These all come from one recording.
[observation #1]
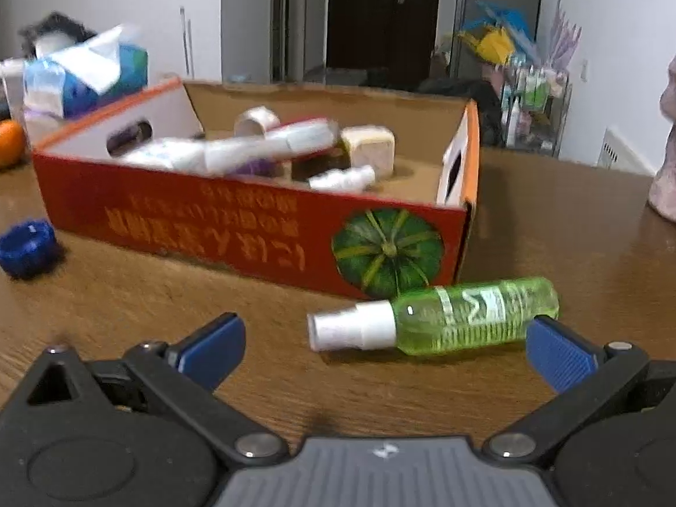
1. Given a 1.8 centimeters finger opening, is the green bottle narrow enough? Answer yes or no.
No
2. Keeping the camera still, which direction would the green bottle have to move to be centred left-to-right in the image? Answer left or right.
left
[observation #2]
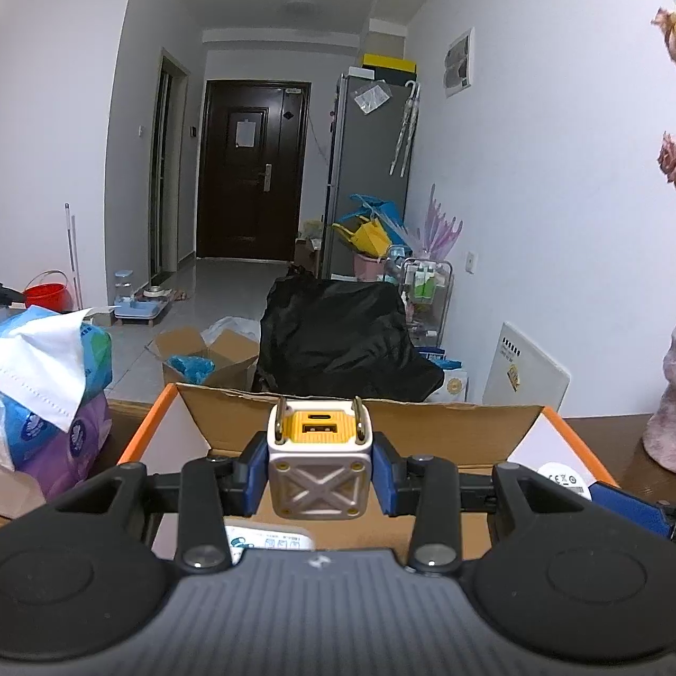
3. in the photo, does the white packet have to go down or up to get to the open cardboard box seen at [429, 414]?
up
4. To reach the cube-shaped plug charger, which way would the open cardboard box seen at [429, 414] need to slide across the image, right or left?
left
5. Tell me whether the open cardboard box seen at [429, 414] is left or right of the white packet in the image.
right
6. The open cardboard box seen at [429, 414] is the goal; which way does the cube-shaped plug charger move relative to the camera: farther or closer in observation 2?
farther
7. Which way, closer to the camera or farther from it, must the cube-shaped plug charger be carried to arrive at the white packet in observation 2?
farther
